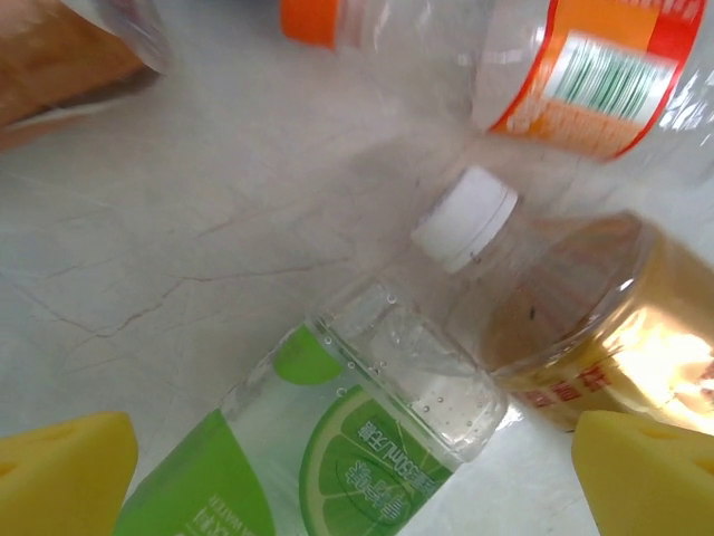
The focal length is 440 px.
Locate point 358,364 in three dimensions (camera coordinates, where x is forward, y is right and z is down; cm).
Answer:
(10.8, 0.2, 2.3)

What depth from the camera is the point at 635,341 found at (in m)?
0.101

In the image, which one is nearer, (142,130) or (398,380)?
(398,380)

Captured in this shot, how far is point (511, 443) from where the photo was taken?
0.532 ft

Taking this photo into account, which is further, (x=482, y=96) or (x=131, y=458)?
(x=482, y=96)

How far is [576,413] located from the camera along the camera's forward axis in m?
0.114

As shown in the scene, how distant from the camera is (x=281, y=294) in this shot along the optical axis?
158 mm

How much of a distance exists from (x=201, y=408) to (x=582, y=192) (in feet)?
0.535

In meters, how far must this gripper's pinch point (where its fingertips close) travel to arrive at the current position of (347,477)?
0.018

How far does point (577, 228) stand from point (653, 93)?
0.041 metres

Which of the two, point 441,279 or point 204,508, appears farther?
point 441,279

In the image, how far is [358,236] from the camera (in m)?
0.161

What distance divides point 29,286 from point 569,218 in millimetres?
198

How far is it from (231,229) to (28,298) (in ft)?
0.242

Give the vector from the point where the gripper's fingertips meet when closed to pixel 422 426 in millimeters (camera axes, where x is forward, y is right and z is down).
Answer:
(14, 17, 3)

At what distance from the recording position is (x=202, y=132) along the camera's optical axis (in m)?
0.157

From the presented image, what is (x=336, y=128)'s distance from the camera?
16.1cm

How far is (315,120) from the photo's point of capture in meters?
0.160

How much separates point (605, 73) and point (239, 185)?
118mm

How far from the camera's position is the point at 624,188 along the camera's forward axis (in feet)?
0.554

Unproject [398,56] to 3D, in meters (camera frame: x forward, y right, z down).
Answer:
(0.152, 0.017, -0.074)

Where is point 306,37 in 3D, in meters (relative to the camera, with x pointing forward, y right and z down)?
(0.130, -0.013, -0.069)

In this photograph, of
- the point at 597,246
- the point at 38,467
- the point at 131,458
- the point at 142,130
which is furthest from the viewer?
the point at 142,130

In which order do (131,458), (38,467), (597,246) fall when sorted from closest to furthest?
(38,467)
(131,458)
(597,246)

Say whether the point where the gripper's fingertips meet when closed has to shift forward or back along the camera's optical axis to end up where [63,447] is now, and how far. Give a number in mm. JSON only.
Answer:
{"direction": "back", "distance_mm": 20}

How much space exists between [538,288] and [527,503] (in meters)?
0.093

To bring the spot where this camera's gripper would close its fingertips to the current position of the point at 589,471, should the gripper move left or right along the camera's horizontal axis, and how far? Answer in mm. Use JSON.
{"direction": "right", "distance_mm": 48}
